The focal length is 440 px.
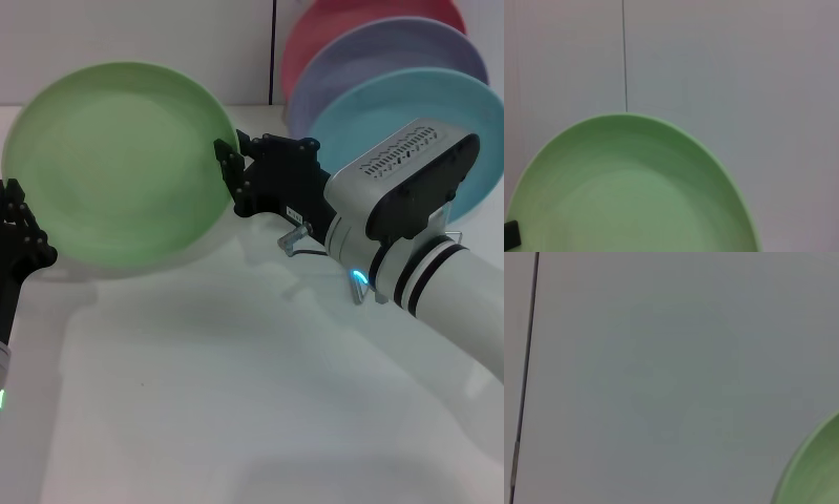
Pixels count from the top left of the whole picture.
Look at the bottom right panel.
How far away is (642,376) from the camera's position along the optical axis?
1.441ft

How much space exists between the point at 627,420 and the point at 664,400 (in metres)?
0.04

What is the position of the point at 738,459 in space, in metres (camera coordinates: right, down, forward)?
(0.065, 0.079, 0.431)

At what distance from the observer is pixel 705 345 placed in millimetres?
441

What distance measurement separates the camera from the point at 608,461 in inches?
17.08

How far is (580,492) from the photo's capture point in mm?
432

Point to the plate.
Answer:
[833, 482]

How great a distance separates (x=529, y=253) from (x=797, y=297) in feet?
0.90

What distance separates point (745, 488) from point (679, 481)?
0.06 m

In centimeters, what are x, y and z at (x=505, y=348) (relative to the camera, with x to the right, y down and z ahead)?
(-16.9, -3.0, 44.0)

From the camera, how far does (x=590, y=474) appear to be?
0.43 m

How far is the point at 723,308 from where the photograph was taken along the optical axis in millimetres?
444

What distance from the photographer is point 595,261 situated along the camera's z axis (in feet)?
1.46

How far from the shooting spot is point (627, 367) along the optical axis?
1.444 feet

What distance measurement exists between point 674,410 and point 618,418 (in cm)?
5.7
